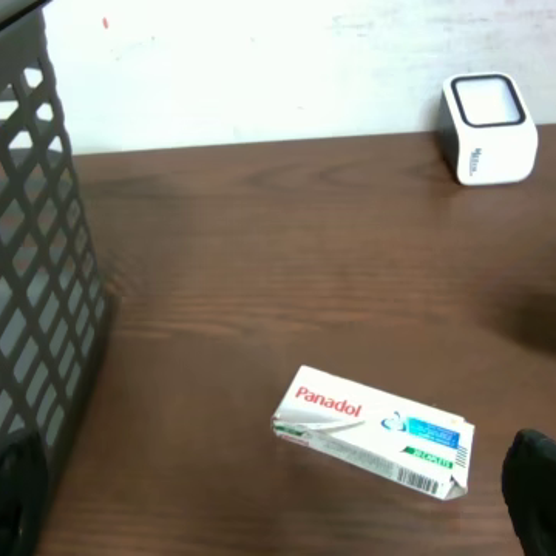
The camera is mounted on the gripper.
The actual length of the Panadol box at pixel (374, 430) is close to 12.7 cm.
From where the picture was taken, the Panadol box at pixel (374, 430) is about 33.5 cm away.
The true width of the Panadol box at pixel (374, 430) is 5.3 cm.
